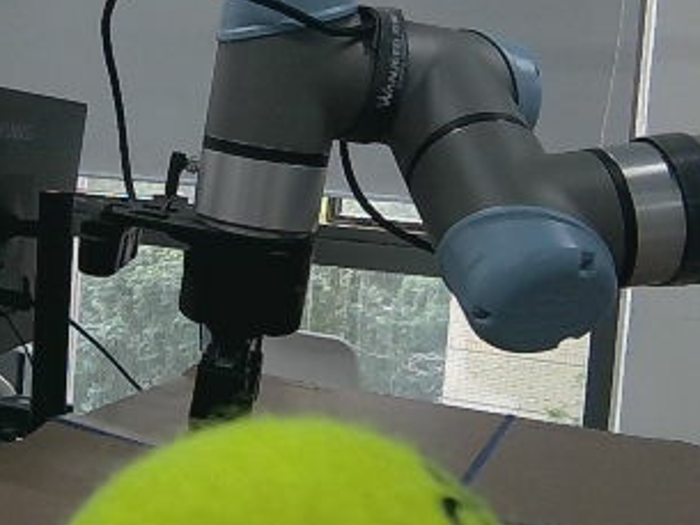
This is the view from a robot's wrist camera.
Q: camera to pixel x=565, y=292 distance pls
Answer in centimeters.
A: 50.9
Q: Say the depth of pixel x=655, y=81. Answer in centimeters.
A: 235.9
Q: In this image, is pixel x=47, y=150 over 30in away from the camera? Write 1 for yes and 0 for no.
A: 1
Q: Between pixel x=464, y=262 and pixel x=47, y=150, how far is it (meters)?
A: 0.889
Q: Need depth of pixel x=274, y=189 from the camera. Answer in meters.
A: 0.588
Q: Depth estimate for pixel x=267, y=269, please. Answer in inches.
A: 23.4
